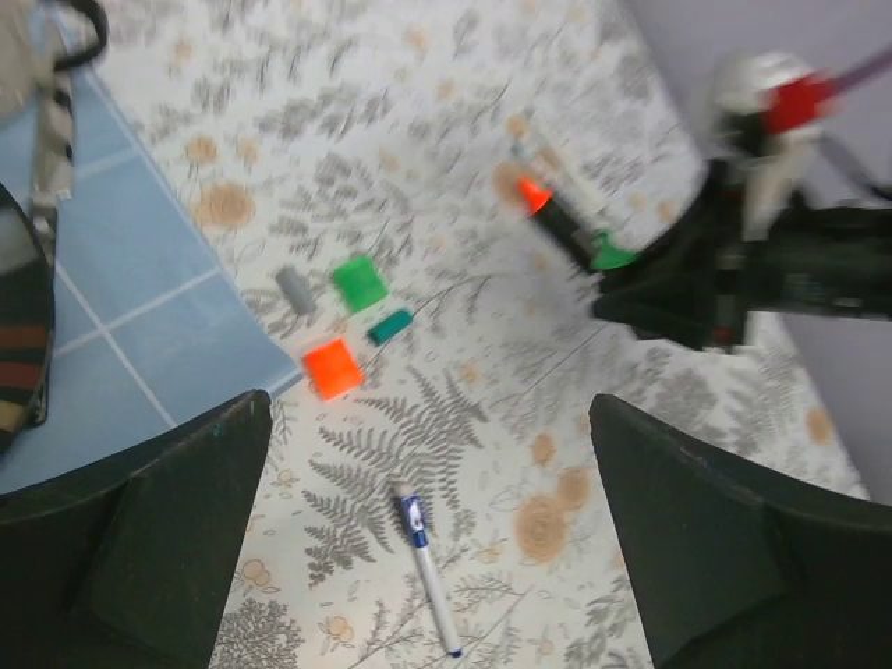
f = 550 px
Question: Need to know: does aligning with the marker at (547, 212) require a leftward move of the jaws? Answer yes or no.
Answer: No.

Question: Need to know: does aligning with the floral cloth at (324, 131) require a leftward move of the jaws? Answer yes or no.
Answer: Yes.

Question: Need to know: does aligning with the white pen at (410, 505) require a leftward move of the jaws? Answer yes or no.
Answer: Yes.

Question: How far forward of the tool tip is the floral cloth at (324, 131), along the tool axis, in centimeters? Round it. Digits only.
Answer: 27

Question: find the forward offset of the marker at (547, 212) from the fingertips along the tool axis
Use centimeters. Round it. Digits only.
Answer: 27

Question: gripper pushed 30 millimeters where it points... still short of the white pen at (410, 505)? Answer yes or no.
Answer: Yes.

